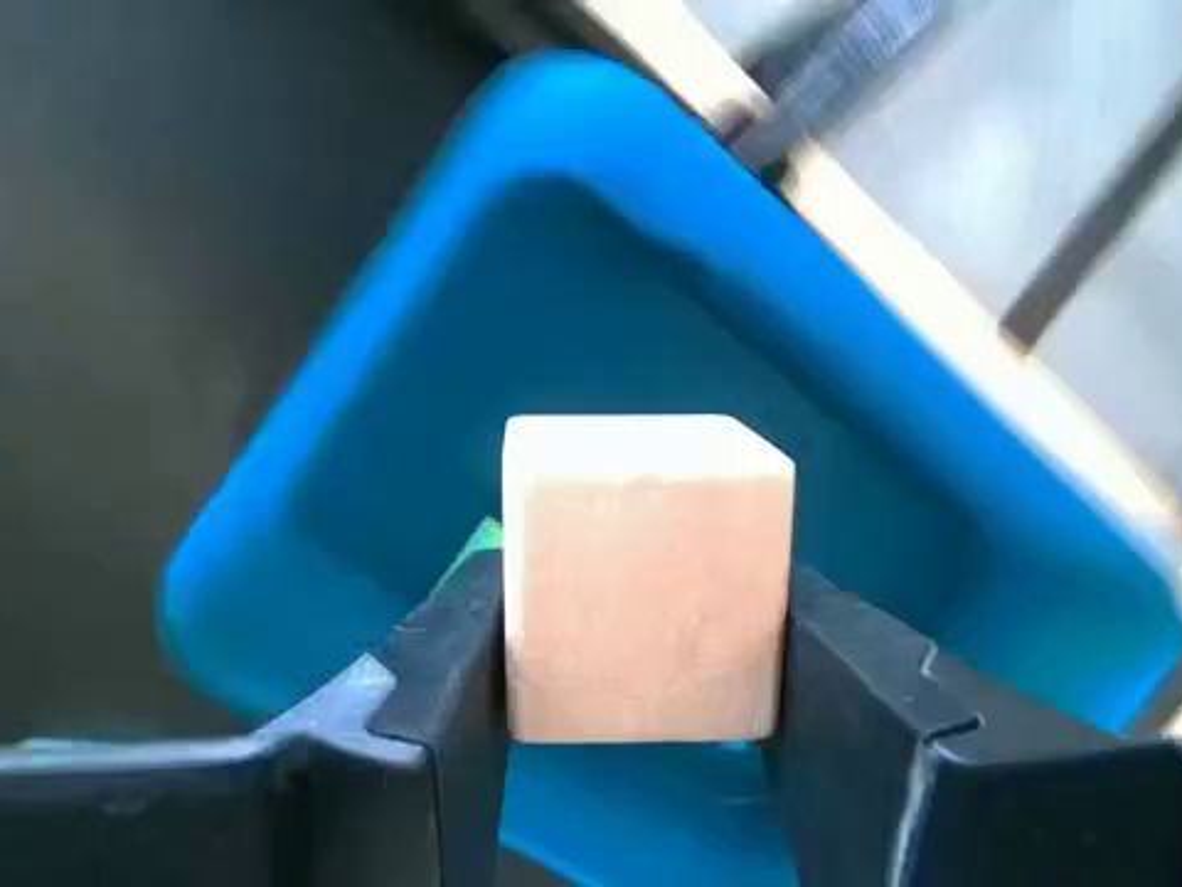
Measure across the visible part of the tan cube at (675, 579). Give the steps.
True size ≈ 3.0 cm
Endpoints: (506, 579), (786, 579)
Apparent size = 786 - 506 = 280 px
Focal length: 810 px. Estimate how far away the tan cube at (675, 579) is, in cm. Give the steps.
Distance from the camera = focal length * true size / apparent size = 810 * 3.0 / 280 = 8.7 cm
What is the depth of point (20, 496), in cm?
18.8
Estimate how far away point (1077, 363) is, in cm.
24.1
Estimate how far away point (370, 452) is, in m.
0.200
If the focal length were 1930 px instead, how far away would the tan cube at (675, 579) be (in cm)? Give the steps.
Distance from the camera = focal length * true size / apparent size = 1930 * 3.0 / 280 = 20.7 cm
